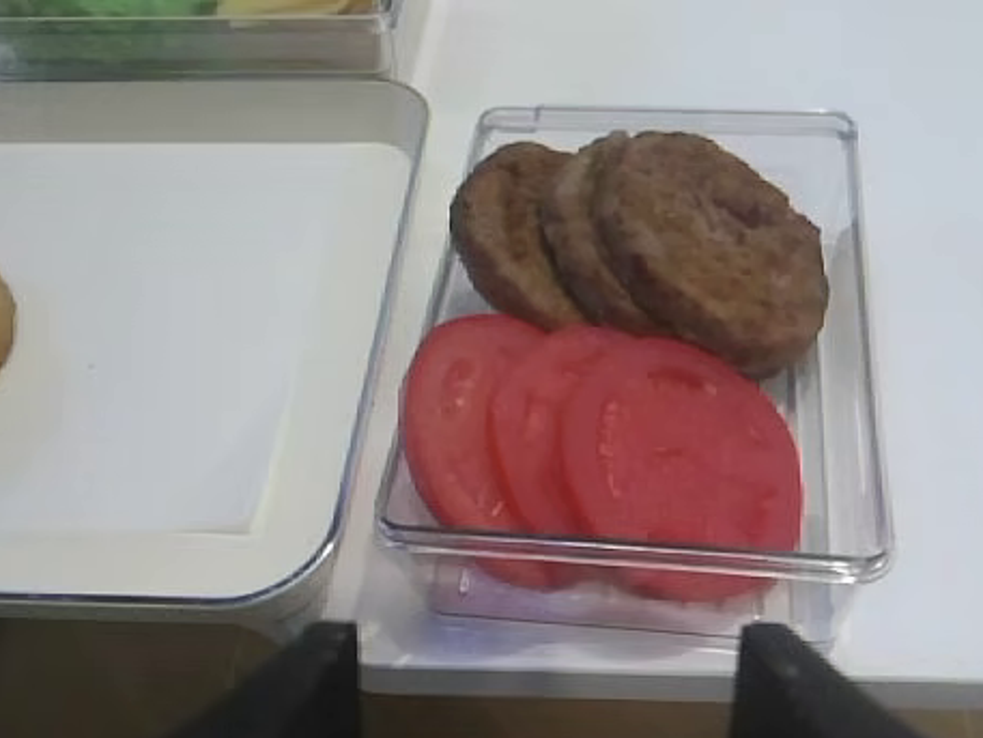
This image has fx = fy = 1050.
From the camera's view, which way would the brown patty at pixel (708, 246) have to be slid to move it toward the gripper, left or right?
1. left
2. right
=> 1.
Would tapping the brown patty from the left move it closer to the middle of the image?
1. no
2. yes
=> 1.
